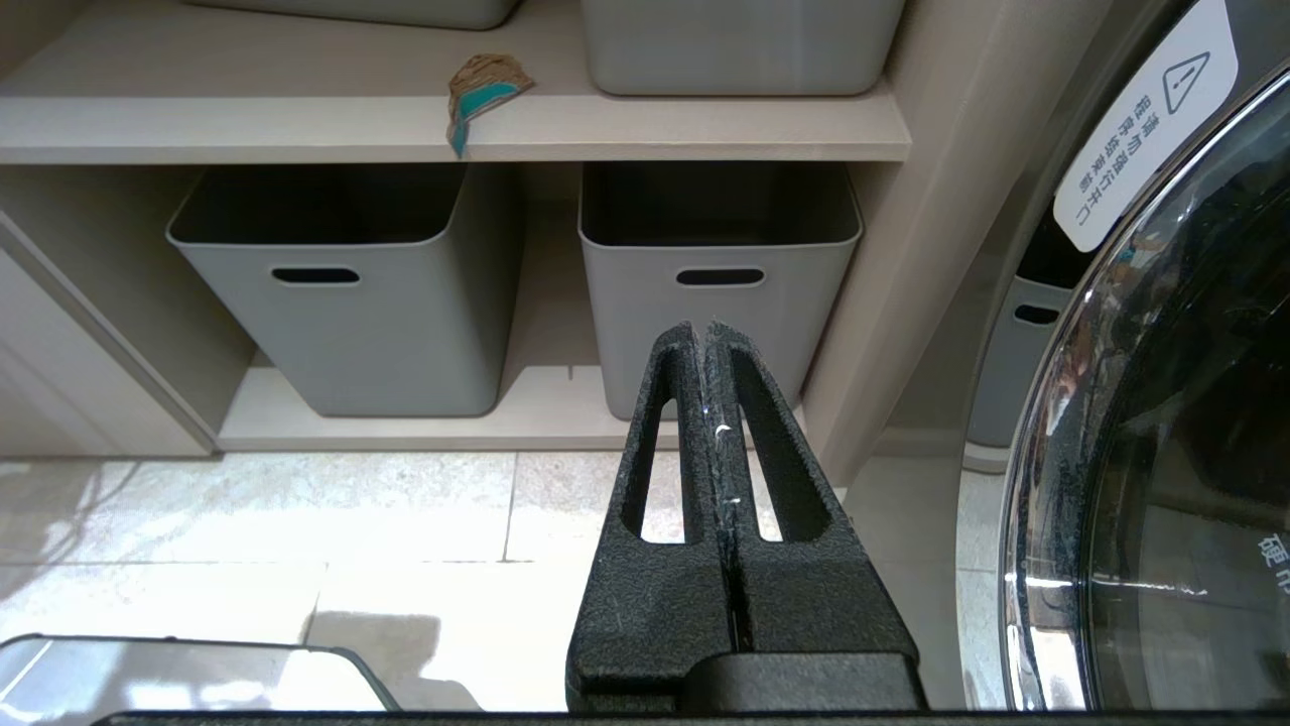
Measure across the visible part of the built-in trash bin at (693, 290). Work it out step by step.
Real span ≈ 23.5 cm
Opposite edges: (590, 290), (836, 290)
Apparent span = 836 - 590 = 246 px
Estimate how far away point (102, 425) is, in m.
0.74
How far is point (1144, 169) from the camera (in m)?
0.25
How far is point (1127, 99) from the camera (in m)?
0.27
